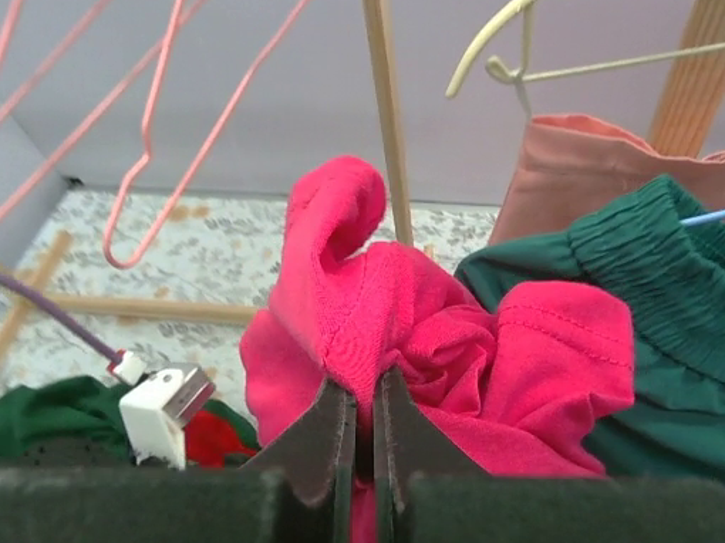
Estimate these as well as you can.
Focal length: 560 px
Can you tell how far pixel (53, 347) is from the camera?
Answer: roughly 80.0 centimetres
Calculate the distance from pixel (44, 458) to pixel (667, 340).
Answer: roughly 34.0 centimetres
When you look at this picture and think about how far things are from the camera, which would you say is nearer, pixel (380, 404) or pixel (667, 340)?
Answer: pixel (380, 404)
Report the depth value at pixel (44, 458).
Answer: roughly 31.3 centimetres
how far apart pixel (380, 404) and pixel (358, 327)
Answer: roughly 2.4 centimetres
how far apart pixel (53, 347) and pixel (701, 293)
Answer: roughly 82.0 centimetres
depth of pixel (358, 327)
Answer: roughly 12.8 centimetres
